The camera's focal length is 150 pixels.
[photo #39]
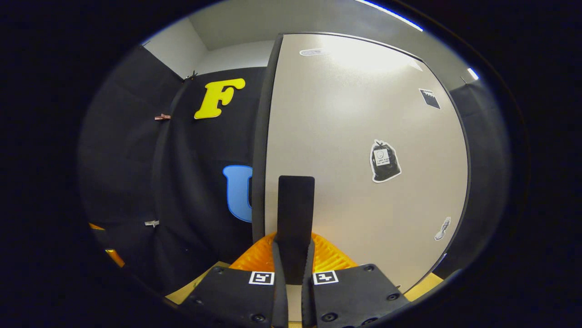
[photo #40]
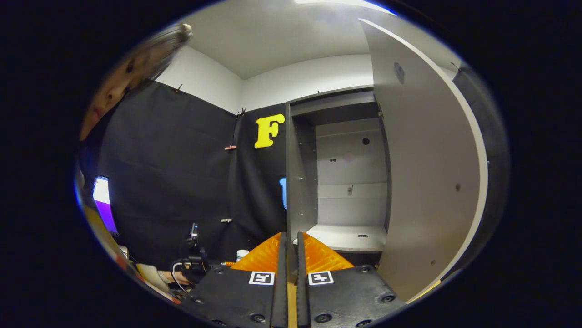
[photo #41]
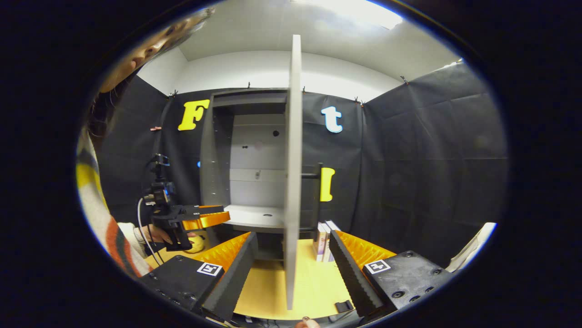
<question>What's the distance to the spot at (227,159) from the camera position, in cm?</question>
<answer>About 74 cm.</answer>
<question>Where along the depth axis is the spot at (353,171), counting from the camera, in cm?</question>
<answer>About 108 cm.</answer>
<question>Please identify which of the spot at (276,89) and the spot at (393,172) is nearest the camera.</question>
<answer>The spot at (276,89).</answer>
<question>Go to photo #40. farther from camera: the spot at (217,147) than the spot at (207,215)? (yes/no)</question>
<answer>Yes.</answer>
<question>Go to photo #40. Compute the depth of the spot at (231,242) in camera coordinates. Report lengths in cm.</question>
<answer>About 100 cm.</answer>
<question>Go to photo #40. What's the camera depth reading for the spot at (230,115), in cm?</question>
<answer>About 118 cm.</answer>
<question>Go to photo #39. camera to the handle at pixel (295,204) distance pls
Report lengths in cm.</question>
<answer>About 11 cm.</answer>
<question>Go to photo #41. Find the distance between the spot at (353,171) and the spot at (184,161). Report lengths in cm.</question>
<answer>About 129 cm.</answer>
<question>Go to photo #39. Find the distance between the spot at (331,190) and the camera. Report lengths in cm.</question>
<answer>About 14 cm.</answer>
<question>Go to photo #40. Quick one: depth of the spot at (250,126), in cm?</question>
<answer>About 116 cm.</answer>
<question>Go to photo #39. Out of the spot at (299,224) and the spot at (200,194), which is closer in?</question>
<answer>The spot at (299,224).</answer>
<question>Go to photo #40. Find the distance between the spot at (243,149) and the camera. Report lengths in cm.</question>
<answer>About 113 cm.</answer>
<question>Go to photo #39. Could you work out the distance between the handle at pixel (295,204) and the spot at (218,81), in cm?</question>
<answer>About 93 cm.</answer>
